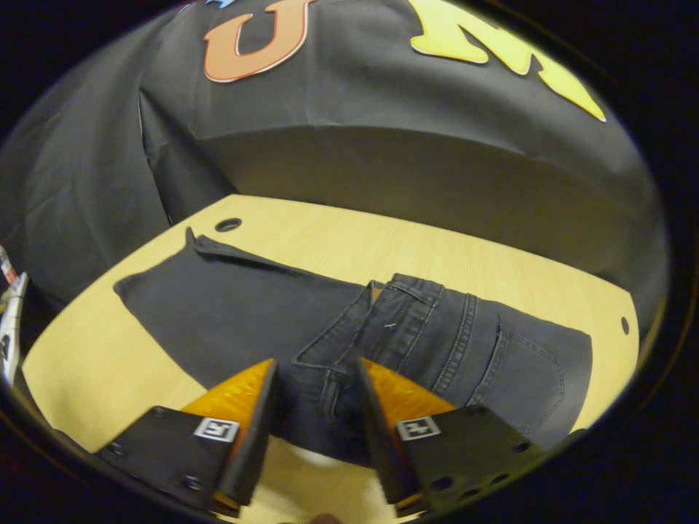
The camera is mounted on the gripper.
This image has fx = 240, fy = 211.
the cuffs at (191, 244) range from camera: 32 centimeters
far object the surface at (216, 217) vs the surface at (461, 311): the surface at (216, 217)
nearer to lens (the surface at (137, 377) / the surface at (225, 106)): the surface at (137, 377)
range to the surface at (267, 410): 9 centimeters
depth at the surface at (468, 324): 20 centimeters
